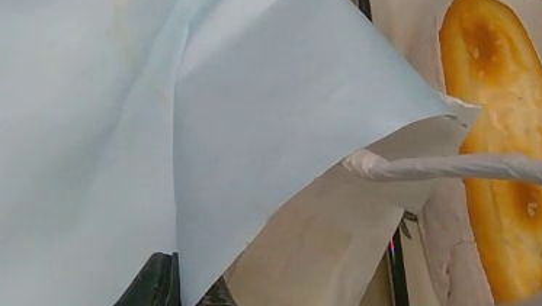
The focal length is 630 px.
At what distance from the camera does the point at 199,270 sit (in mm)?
123

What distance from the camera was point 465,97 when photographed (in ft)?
0.99

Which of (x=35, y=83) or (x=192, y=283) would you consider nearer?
(x=192, y=283)

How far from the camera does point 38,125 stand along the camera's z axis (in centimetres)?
25.0

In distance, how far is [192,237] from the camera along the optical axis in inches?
5.24

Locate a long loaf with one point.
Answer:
(509,141)

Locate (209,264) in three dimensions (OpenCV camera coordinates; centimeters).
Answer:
(-1.2, 2.2, 12.4)

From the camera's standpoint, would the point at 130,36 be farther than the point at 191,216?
Yes

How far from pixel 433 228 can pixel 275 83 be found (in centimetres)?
18.1

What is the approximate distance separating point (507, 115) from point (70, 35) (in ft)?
0.66

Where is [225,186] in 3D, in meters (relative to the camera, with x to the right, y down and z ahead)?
(-0.011, 0.008, 0.142)

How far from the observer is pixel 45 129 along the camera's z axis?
9.85 inches

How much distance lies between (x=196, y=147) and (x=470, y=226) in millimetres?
183

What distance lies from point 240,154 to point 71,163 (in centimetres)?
12.7

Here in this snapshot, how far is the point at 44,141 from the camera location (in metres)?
0.25

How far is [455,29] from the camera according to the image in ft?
1.02

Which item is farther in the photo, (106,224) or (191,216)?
(106,224)

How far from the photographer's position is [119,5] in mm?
247
